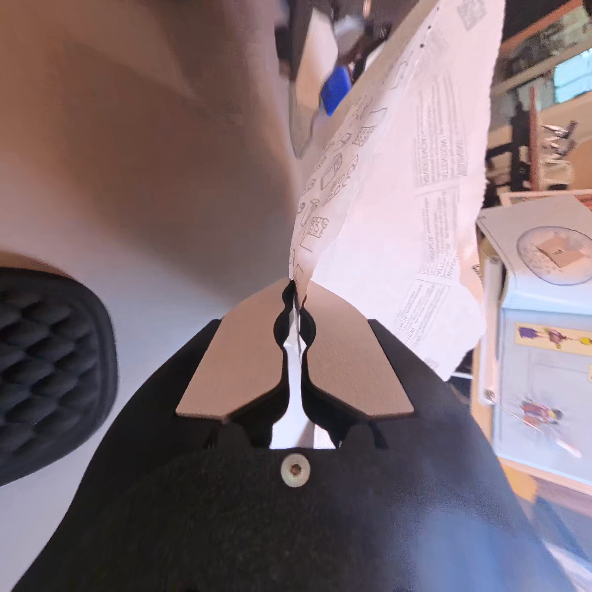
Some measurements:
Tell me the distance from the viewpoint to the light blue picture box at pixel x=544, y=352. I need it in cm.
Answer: 31.1 centimetres
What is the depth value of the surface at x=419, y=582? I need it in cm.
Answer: 3.7 centimetres
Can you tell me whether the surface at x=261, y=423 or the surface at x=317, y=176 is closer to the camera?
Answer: the surface at x=261, y=423
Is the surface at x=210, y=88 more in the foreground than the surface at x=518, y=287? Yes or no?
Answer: yes
